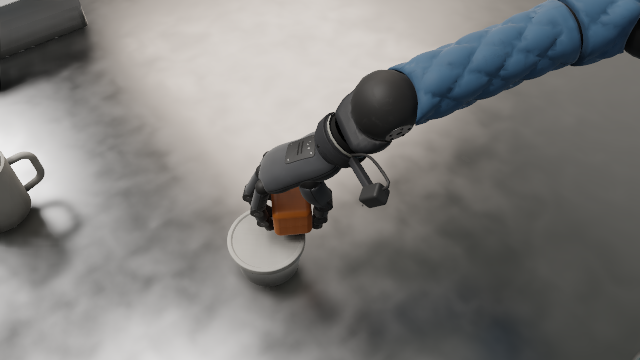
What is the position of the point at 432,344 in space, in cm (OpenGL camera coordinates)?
(14.4, -21.0, -68.1)

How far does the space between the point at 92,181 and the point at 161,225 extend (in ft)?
0.49

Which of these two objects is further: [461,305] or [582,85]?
[582,85]

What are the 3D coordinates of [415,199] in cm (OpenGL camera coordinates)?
(14.8, -3.0, -82.8)

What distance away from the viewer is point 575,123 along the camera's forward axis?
935 millimetres

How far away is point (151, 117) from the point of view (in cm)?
94.0

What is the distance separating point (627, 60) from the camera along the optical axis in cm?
104.6

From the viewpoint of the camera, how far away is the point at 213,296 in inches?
28.43

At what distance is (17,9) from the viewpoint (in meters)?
1.00

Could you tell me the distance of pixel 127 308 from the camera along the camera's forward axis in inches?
27.97

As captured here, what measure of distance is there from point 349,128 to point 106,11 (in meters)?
0.82

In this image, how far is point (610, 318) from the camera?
70.4 centimetres

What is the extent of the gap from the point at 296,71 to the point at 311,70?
2.9cm

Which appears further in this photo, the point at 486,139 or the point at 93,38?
the point at 93,38

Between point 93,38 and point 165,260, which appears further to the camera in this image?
point 93,38

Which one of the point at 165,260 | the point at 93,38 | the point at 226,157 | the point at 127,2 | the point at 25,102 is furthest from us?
the point at 127,2

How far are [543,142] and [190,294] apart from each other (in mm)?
624

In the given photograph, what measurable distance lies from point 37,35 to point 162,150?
1.354 ft

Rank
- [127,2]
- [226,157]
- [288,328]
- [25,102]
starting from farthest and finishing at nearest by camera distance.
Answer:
[127,2] → [25,102] → [226,157] → [288,328]

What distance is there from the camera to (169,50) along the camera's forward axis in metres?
1.06

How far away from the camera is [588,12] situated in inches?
20.50

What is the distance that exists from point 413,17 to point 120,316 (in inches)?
32.40

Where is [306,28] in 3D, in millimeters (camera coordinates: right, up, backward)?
(-28, 315, -1109)
